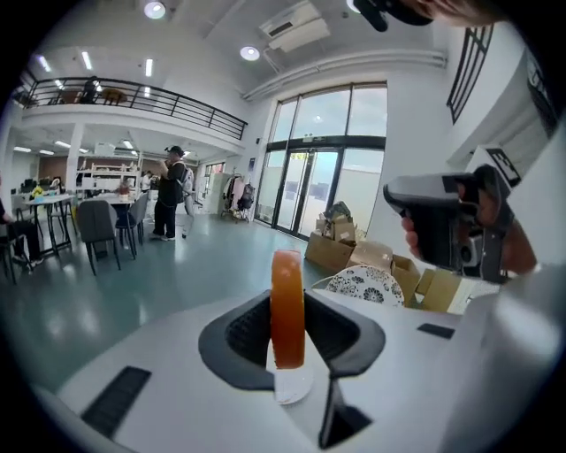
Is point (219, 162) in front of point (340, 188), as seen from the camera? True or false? False
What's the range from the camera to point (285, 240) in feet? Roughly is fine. 10 feet
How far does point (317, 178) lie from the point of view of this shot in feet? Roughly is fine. 10 feet
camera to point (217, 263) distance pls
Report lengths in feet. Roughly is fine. 6 feet
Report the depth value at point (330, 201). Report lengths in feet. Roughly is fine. 10 feet
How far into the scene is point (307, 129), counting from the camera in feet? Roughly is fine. 10 feet
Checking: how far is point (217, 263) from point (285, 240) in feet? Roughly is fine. 6 feet
